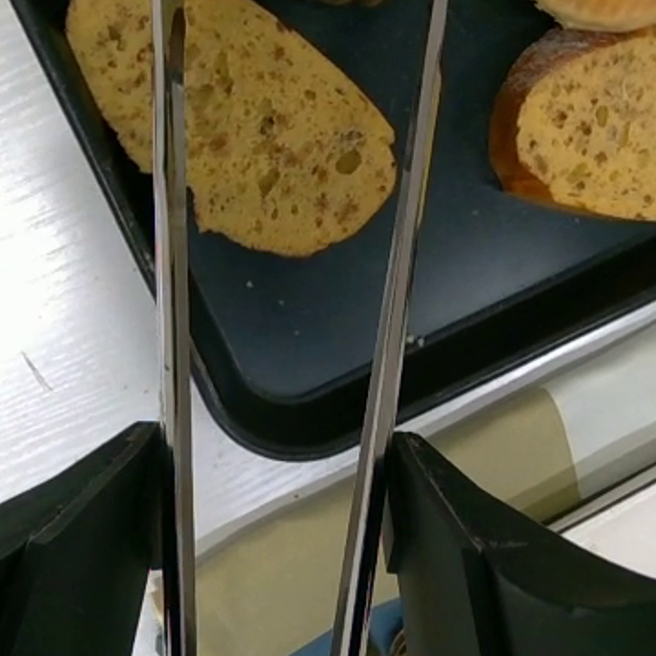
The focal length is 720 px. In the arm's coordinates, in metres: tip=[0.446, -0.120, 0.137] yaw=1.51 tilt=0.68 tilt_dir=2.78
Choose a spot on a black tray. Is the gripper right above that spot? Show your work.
Black tray: pixel (516, 277)
Where the gripper would land: (211, 338)
Gap right in the picture: about 0.122 m
Gap up in the picture: about 0.019 m
Picture right, in the arm's axes = (cos(yaw), sin(yaw)) = (cos(1.51), sin(1.51)) = (0.061, 0.998)
Picture up, in the arm's axes = (-sin(yaw), cos(yaw)) = (-0.998, 0.061)
Move = gap right * picture right + gap up * picture up = 0.122 * (0.061, 0.998) + 0.019 * (-0.998, 0.061) = (-0.012, 0.123) m
Target = tip + move = (0.446, -0.120) + (-0.012, 0.123) = (0.434, 0.003) m
Distance to move = sqrt((-0.012)^2 + 0.123^2) = 0.124 m
Lined up (within 0.02 m)? 0.124 >= 0.02, so no
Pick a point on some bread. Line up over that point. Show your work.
Bread: pixel (647, 123)
Where the gripper would land: (211, 338)
Gap right in the picture: about 0.157 m
Gap up in the picture: about 0.078 m
Picture right, in the arm's axes = (cos(yaw), sin(yaw)) = (cos(1.51), sin(1.51)) = (0.061, 0.998)
Picture up, in the arm's axes = (-sin(yaw), cos(yaw)) = (-0.998, 0.061)
Move = gap right * picture right + gap up * picture up = 0.157 * (0.061, 0.998) + 0.078 * (-0.998, 0.061) = (-0.068, 0.161) m
Target = tip + move = (0.446, -0.120) + (-0.068, 0.161) = (0.378, 0.041) m
Distance to move = sqrt((-0.068)^2 + 0.161^2) = 0.175 m
Lined up before the move (within 0.02 m)? 0.175 >= 0.02, so no
